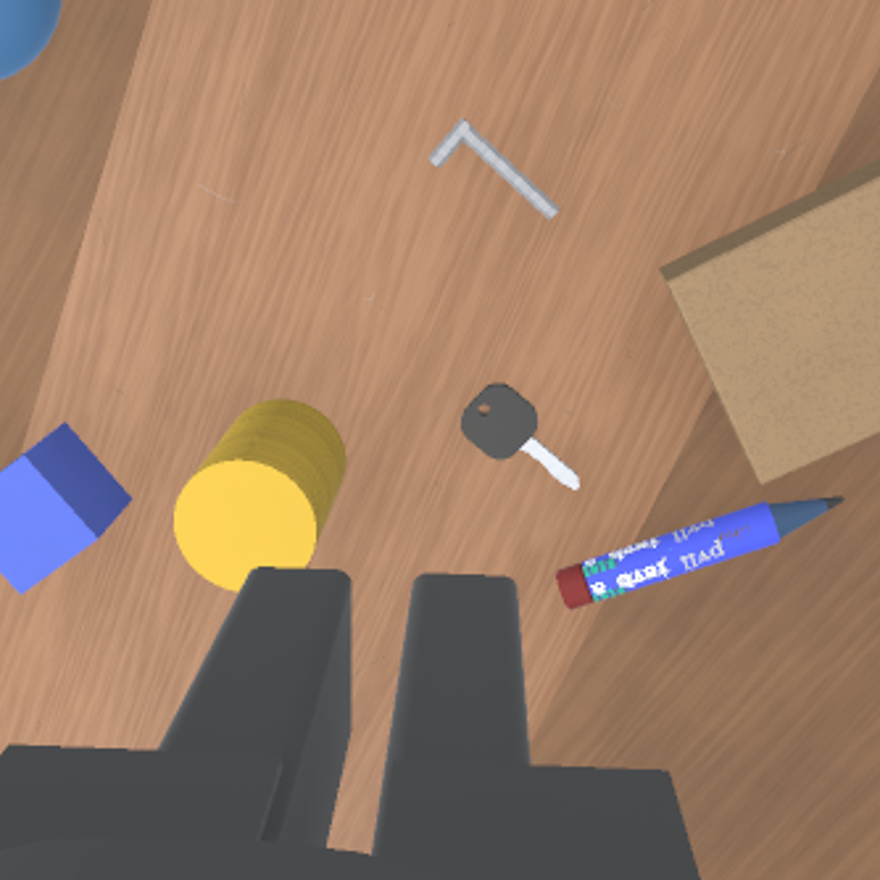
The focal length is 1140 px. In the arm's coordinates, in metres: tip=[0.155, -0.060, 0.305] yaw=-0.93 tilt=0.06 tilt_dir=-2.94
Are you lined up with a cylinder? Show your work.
Cylinder: pixel (262, 494)
Where the gripper would land: (465, 284)
Offset right in the image ≈ -0.055 m
Offset up in the image ≈ -0.052 m
Image right, in the arm's axes = (cos(yaw), sin(yaw)) = (cos(-0.93), sin(-0.93)) = (0.598, -0.802)
Image up, in the arm's axes = (-sin(yaw), cos(yaw)) = (0.802, 0.598)
Move = offset right × image right + offset up × image up = -0.055 × (0.598, -0.802) + (-0.052) × (0.802, 0.598) = (-0.075, 0.013) m
Goal = tip + move = (0.155, -0.060) + (-0.075, 0.013) = (0.080, -0.047) m
Length of the move = √((-0.075)² + 0.013²) = 0.076 m
Lined up (within 0.02 m)? 0.076 ≥ 0.02, so no
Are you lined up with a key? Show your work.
Key: pixel (509, 430)
Where the gripper would land: (465, 284)
Offset right in the image ≈ 0.016 m
Offset up in the image ≈ -0.048 m
Image right, in the arm's axes = (cos(yaw), sin(yaw)) = (cos(-0.93), sin(-0.93)) = (0.598, -0.802)
Image up, in the arm's axes = (-sin(yaw), cos(yaw)) = (0.802, 0.598)
Move = offset right × image right + offset up × image up = 0.016 × (0.598, -0.802) + (-0.048) × (0.802, 0.598) = (-0.029, -0.042) m
Goal = tip + move = (0.155, -0.060) + (-0.029, -0.042) = (0.126, -0.102) m
Length of the move = √((-0.029)² + (-0.042)²) = 0.051 m
Lined up (within 0.02 m)? 0.051 ≥ 0.02, so no
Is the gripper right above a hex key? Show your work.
Hex key: pixel (494, 162)
Where the gripper would land: (465, 284)
Offset right in the image ≈ 0.008 m
Offset up in the image ≈ 0.039 m
Image right, in the arm's axes = (cos(yaw), sin(yaw)) = (cos(-0.93), sin(-0.93)) = (0.598, -0.802)
Image up, in the arm's axes = (-sin(yaw), cos(yaw)) = (0.802, 0.598)
Move = offset right × image right + offset up × image up = 0.008 × (0.598, -0.802) + 0.039 × (0.802, 0.598) = (0.036, 0.017) m
Goal = tip + move = (0.155, -0.060) + (0.036, 0.017) = (0.191, -0.043) m
Length of the move = √(0.036² + 0.017²) = 0.040 m
Lined up (within 0.02 m)? 0.040 ≥ 0.02, so no
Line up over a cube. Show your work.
Cube: pixel (40, 509)
Where the gripper would land: (465, 284)
Offset right in the image ≈ -0.133 m
Offset up in the image ≈ -0.071 m
Image right, in the arm's axes = (cos(yaw), sin(yaw)) = (cos(-0.93), sin(-0.93)) = (0.598, -0.802)
Image up, in the arm's axes = (-sin(yaw), cos(yaw)) = (0.802, 0.598)
Move = offset right × image right + offset up × image up = -0.133 × (0.598, -0.802) + (-0.071) × (0.802, 0.598) = (-0.136, 0.064) m
Goal = tip + move = (0.155, -0.060) + (-0.136, 0.064) = (0.019, 0.004) m
Length of the move = √((-0.136)² + 0.064²) = 0.150 m
Lined up before the move (within 0.02 m)? 0.150 ≥ 0.02, so no
